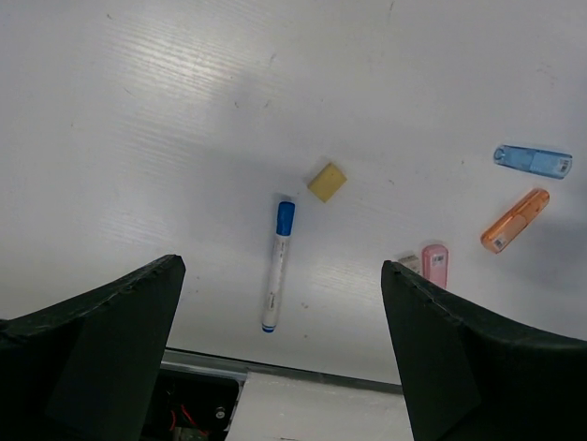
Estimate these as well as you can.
> Out of point (95, 82) and point (517, 156), which is closer in?
point (95, 82)
> I want to know how far the blue cap near (286, 218) is from the camera. [m] A rough figure will do. Just the number.
0.35
> I need to know which is nearer the camera, point (189, 19) or point (302, 206).
point (189, 19)
> Work out how far the tan block eraser near (328, 181) is from the camera's viewpoint. [m] A rough figure will do. Just the number.
0.35
> Is point (81, 67) or point (545, 51) the nearer one?
point (81, 67)
> how far away is the blue cap near (286, 218) from the tan block eraser near (328, 181)
[m] A rough figure will do. Just the number.
0.05
